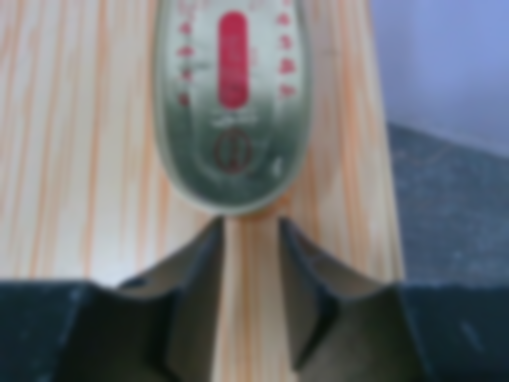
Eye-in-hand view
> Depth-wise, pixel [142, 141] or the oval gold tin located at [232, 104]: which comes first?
oval gold tin located at [232, 104]
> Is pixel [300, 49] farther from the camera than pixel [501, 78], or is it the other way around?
pixel [501, 78]
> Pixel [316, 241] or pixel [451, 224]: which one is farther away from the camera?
pixel [451, 224]
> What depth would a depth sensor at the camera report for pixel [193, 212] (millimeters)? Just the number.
171
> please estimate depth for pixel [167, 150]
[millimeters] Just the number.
131
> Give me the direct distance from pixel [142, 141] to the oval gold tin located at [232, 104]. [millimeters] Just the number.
77
